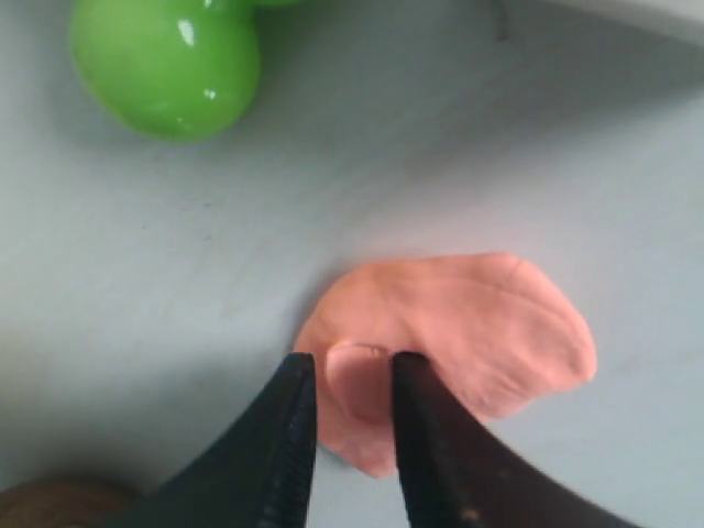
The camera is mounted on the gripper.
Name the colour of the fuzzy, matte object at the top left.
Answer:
It's glossy, not fuzzy, and bright green.
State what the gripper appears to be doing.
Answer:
Reaching for a soft-looking item.
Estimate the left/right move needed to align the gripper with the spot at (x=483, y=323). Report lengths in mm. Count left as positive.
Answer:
-25
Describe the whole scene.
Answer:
Two dark gripper fingers reach in from the bottom toward a flat, soft-looking salmon-pink item on a pale grey surface. A shiny, rounded green object is partly visible at the top left, and a brown rounded object shows at the bottom left. A pale edge runs across the top right corner.
